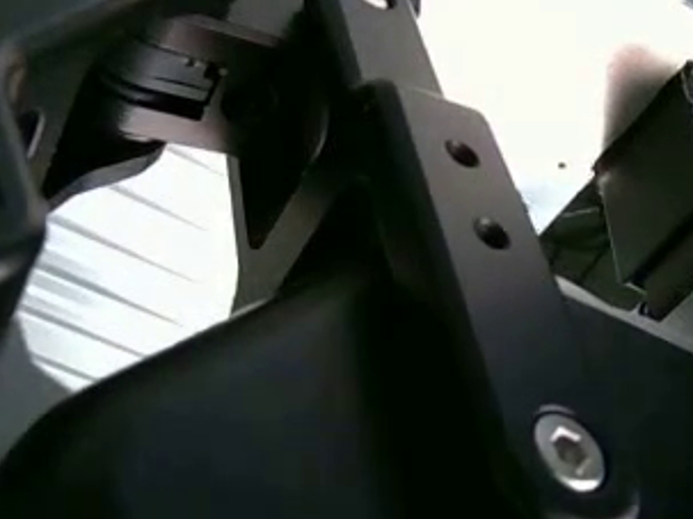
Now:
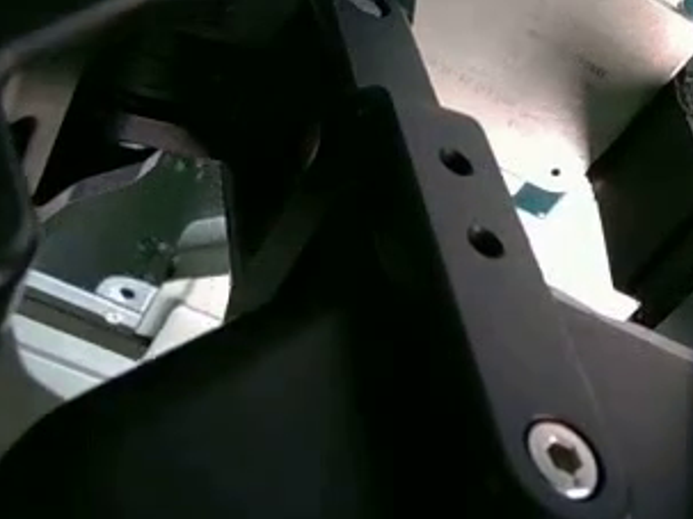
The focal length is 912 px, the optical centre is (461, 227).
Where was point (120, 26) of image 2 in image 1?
on the gripper
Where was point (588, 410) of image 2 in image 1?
on the gripper
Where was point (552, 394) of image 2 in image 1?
on the gripper
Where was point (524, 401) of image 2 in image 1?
on the gripper
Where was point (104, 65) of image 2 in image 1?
on the gripper
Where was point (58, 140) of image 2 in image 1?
on the gripper
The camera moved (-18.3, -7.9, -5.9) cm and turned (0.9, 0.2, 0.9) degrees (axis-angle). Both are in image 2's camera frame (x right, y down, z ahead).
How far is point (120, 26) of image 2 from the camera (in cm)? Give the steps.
Same point in image 1: it moves with the camera, so can't triangulate
Depth ≈ 9.5 cm
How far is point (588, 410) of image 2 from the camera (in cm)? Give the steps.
Same point in image 1: it moves with the camera, so can't triangulate
Depth ≈ 7.3 cm
